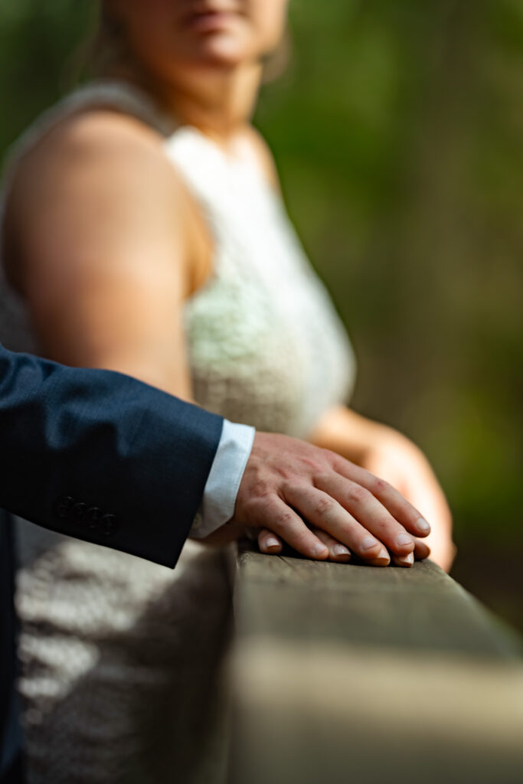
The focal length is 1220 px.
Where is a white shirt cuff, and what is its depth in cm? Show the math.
Location: (223, 479)
Edges: (203, 537), (242, 426)
Apparent size = sqrt((242 - 203)^2 + (537 - 426)^2) = 118 px
Physical size: about 8.5 cm
Distance from the camera = focal length * physical size / apparent size = 1220 * 8.5 / 118 = 87.9 cm
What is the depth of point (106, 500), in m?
0.873
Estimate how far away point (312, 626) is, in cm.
72.8
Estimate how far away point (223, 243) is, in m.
1.276
